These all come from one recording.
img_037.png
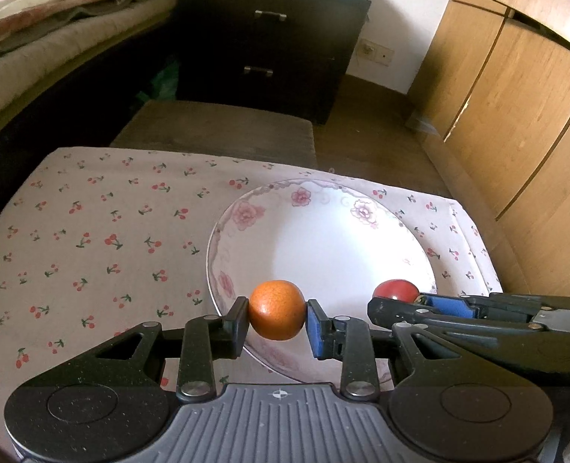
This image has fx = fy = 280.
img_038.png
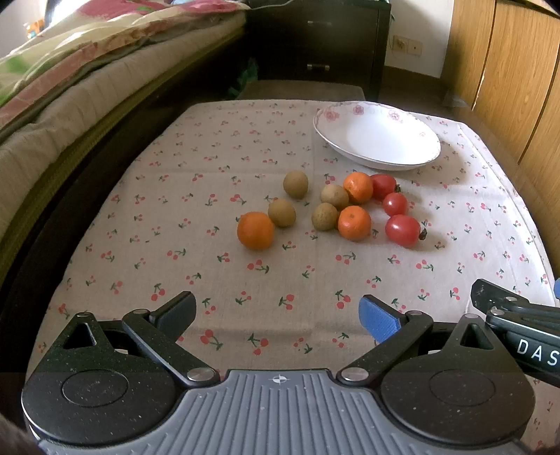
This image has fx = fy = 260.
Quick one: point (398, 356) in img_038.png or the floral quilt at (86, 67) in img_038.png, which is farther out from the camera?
floral quilt at (86, 67) in img_038.png
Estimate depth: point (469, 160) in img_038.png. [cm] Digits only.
33.7
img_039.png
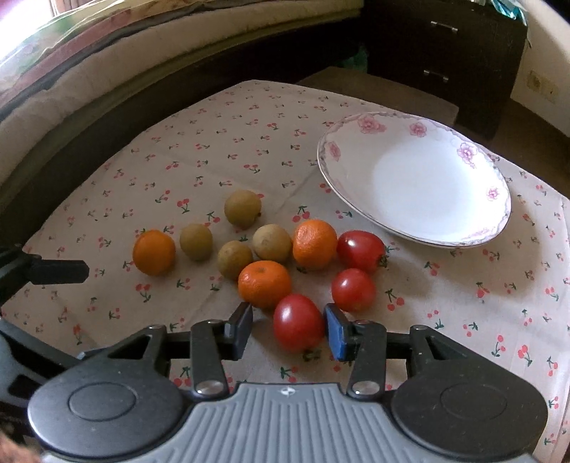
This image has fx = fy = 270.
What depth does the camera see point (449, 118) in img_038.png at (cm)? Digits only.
102.7
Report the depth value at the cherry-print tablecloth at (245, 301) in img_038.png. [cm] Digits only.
21.4
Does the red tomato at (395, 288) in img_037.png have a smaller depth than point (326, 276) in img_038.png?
yes
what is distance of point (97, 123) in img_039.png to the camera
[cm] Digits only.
27.1
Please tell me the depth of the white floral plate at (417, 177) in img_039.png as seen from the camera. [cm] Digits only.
23.3
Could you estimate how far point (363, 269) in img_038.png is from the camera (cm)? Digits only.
23.1
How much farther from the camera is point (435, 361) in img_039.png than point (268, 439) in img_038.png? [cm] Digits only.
2.2
